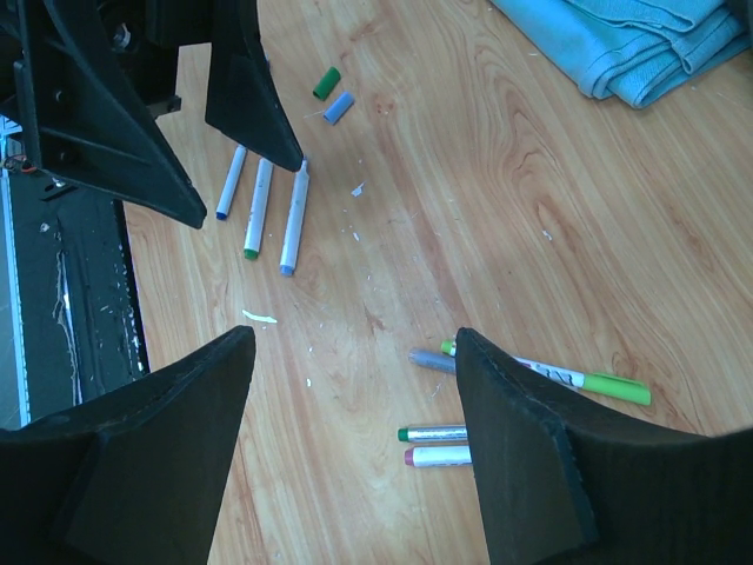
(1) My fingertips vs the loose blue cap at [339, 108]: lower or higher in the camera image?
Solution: lower
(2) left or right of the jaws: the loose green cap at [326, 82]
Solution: left
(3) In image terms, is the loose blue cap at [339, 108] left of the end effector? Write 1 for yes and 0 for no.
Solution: 1
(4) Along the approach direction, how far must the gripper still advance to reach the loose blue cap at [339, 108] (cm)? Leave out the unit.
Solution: 30.5
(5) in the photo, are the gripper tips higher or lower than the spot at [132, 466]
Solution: higher
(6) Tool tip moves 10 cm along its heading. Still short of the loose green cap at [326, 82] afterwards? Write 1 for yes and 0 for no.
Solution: 1
